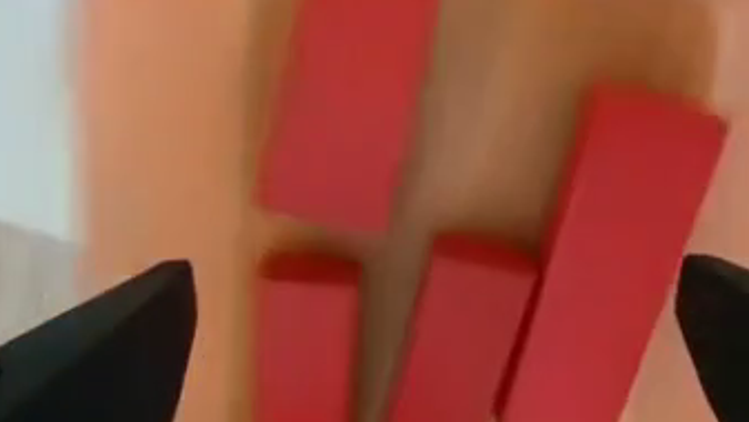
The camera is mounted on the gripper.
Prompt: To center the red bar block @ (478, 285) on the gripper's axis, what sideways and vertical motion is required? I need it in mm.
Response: right: 15 millimeters / down: 26 millimeters

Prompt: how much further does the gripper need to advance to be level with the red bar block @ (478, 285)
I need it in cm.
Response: 4.9 centimeters

